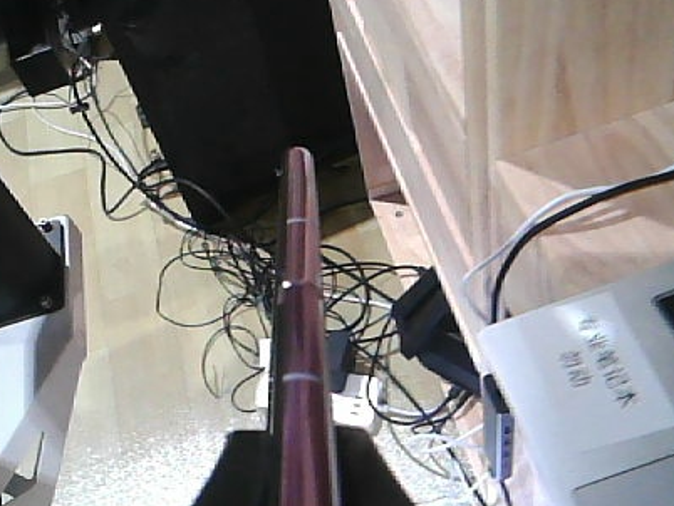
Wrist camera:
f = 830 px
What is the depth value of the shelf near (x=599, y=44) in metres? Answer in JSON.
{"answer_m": 0.475}

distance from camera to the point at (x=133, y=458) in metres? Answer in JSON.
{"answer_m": 1.301}

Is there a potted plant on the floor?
No, there isn't.

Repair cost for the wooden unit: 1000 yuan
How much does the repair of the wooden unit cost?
1000 yuan

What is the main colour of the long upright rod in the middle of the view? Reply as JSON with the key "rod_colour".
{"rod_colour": "maroon"}

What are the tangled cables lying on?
The floor.

